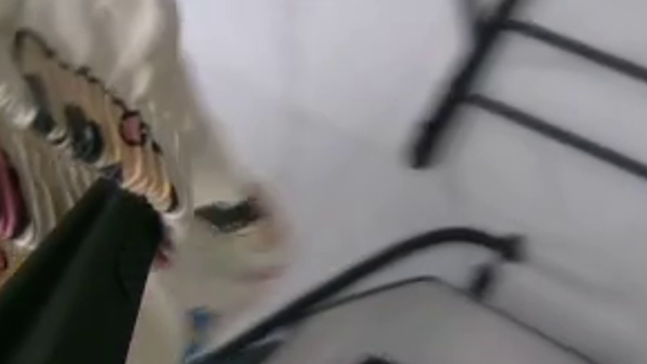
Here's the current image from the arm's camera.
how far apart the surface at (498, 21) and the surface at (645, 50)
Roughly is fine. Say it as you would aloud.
two hundred twenty-nine millimetres
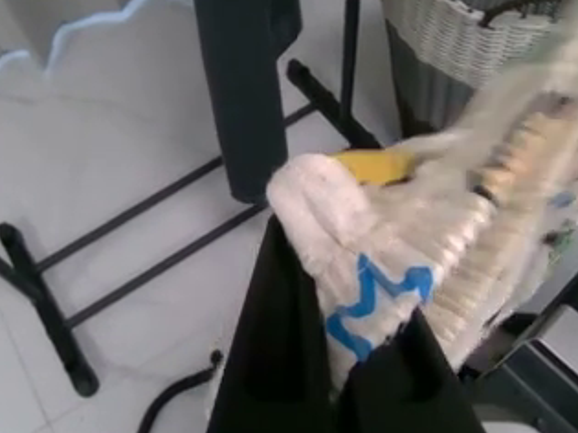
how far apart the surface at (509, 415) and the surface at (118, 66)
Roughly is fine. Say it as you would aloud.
one thousand one hundred ninety-six millimetres
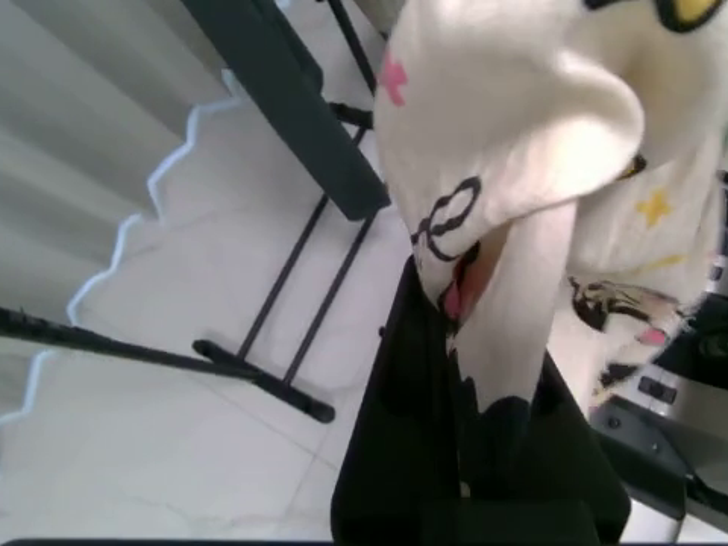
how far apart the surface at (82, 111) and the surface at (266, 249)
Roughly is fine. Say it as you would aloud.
five hundred forty millimetres
